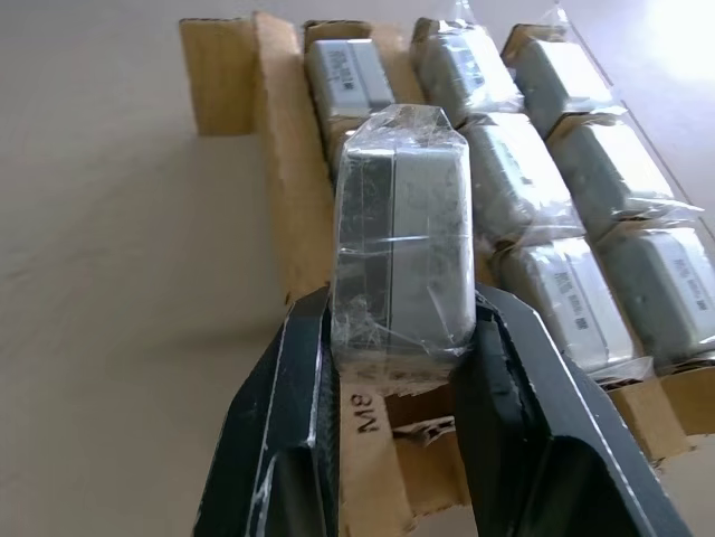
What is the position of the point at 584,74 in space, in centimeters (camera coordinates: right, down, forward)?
(9.1, -7.6, 17.3)

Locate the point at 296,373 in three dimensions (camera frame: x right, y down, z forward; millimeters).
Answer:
(-8, 16, 66)

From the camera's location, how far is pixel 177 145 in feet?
0.65

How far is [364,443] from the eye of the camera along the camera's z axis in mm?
115

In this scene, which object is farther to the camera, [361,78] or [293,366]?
[361,78]

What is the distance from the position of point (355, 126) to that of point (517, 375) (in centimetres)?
11.0

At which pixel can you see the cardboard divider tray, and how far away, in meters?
(387, 417), 0.119 meters

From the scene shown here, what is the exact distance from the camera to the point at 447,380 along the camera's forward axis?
0.08m

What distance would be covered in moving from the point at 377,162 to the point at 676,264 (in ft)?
0.41

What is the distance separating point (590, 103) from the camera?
167 mm

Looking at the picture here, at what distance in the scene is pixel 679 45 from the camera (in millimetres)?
291

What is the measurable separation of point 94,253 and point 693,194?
0.29 metres

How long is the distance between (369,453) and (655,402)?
0.300 feet

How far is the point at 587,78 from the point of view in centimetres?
17.2

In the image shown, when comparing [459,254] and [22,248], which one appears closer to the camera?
[459,254]

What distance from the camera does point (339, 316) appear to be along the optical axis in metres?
0.07

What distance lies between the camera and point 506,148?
0.15 meters

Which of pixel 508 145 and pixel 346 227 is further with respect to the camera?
pixel 508 145
